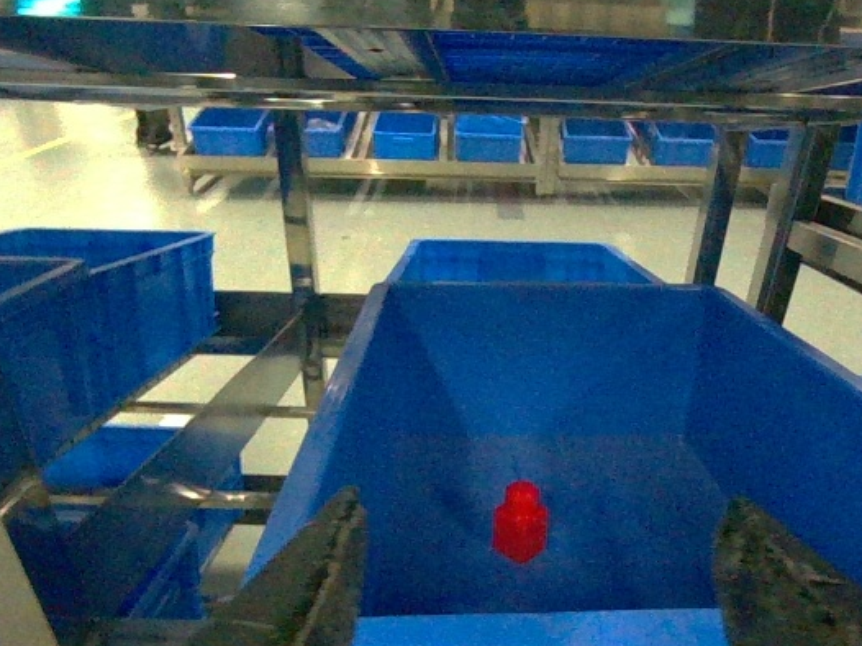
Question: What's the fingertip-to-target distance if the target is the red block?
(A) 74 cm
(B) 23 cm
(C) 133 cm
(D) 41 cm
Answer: (D) 41 cm

